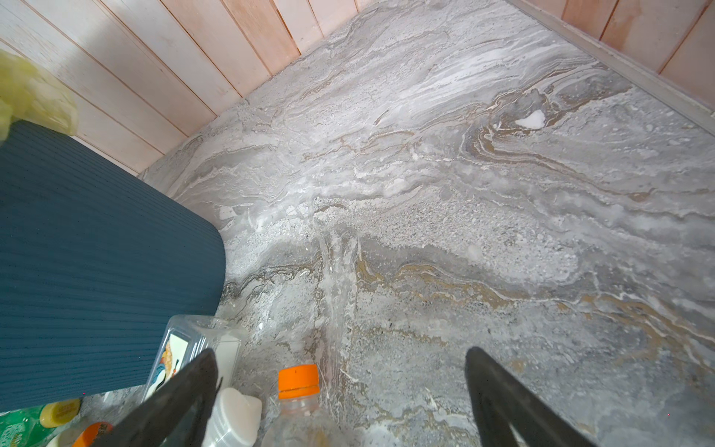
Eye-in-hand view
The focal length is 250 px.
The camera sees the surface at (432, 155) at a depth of 0.249 m.
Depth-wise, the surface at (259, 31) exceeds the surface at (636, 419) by 0.282 m.
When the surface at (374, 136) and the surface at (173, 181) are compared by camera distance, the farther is the surface at (173, 181).
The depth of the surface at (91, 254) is 0.184 m.
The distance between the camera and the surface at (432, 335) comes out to 0.191 m.
